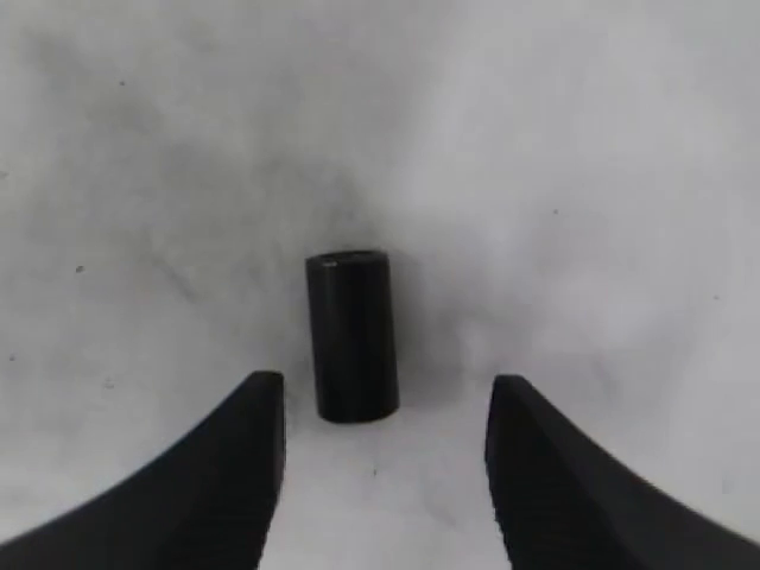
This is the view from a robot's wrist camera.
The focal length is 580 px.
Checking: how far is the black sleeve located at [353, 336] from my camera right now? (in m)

I'd estimate 0.118 metres.

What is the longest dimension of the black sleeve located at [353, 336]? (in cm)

3.5 centimetres.

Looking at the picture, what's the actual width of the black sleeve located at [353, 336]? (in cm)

Maybe 1.7 centimetres.

